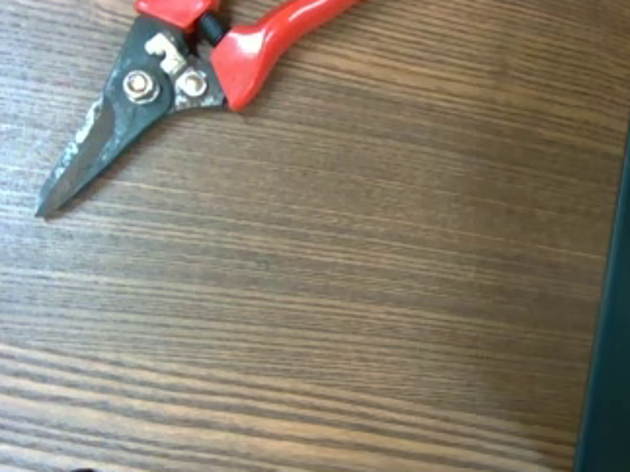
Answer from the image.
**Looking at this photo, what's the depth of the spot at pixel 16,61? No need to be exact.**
about 25cm

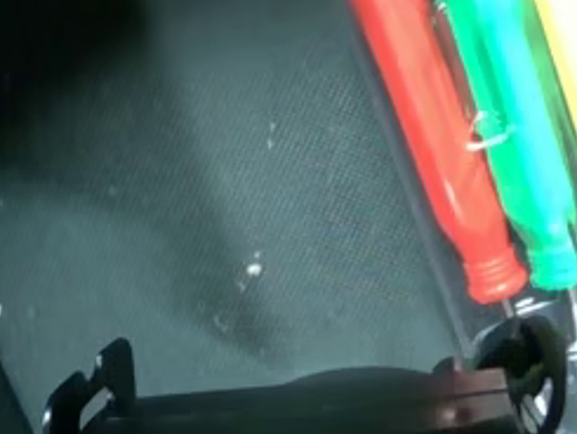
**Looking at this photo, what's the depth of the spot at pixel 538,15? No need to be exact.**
about 11cm

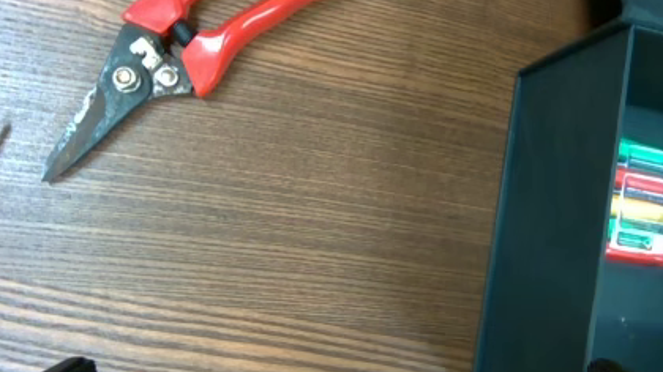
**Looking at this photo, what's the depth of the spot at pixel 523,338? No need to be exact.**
about 23cm

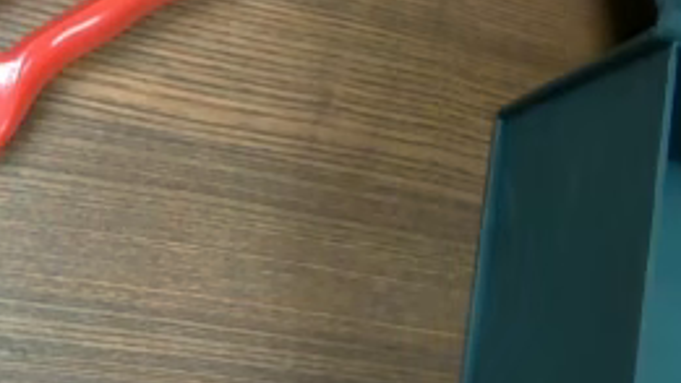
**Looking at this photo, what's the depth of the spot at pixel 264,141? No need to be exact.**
about 27cm

